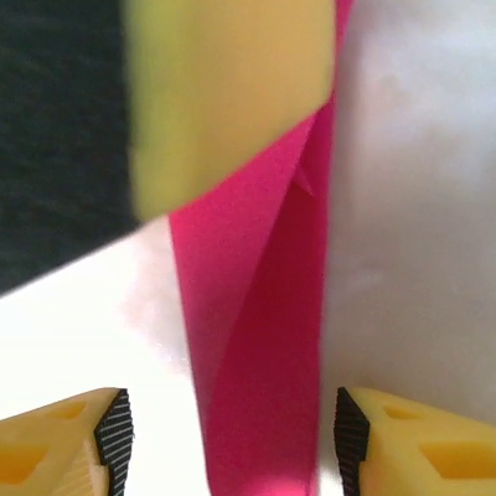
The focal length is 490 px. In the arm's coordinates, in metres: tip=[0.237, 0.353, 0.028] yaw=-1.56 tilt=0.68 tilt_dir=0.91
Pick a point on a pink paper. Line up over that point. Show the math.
Pink paper: at (269, 335)
Where the gripper would land: (258, 394)
Error right in the picture ~ 0.003 m
Error up in the picture ~ 0.013 m
Picture right, in the arm's axes = (cos(yaw), sin(yaw)) = (cos(-1.56), sin(-1.56)) = (0.011, -1.000)
Picture up, in the arm's axes = (-sin(yaw), cos(yaw)) = (1.000, 0.011)
Move = error right * picture right + error up * picture up = 0.003 * (0.011, -1.000) + 0.013 * (1.000, 0.011) = (0.013, -0.003) m
Target = tip + move = (0.237, 0.353) + (0.013, -0.003) = (0.250, 0.350) m
Distance to move = sqrt(0.013**2 + (-0.003)**2) = 0.013 m
Lined up before the move (within 0.02 m)? 0.013 < 0.02, so yes
